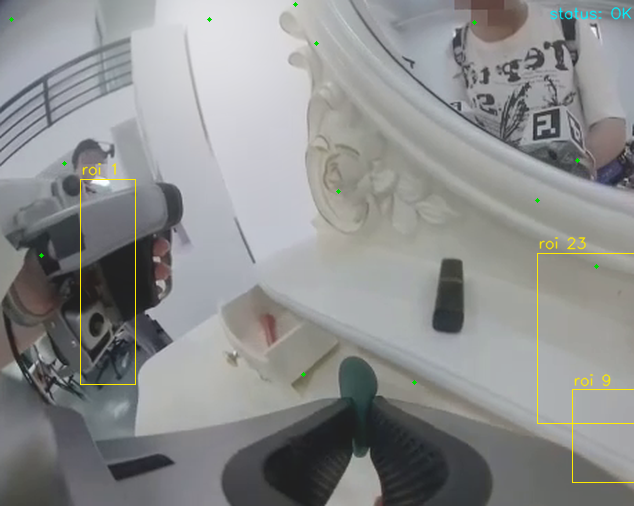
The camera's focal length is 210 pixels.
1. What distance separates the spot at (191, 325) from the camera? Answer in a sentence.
From where the picture was taken, the spot at (191, 325) is about 41.4 inches away.
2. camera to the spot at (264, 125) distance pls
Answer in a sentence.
From the look of it, the spot at (264, 125) is 19.3 inches from the camera.
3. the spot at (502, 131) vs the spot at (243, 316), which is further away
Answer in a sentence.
Of the spot at (502, 131) and the spot at (243, 316), the one with the larger depth is the spot at (243, 316).
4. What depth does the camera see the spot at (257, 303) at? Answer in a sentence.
From the viewpoint of this photo, the spot at (257, 303) is 12.5 inches away.
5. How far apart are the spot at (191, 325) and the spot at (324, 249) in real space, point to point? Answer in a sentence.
The actual distance between the spot at (191, 325) and the spot at (324, 249) is close to 42.9 inches.
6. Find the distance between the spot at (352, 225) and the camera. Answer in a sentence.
The distance from the camera to the spot at (352, 225) is 11.4 inches.
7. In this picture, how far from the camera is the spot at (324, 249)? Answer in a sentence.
In this image, the depth of the spot at (324, 249) is roughly 12.3 inches.
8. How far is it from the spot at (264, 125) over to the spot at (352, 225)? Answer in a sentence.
The actual distance between the spot at (264, 125) and the spot at (352, 225) is close to 15.1 inches.
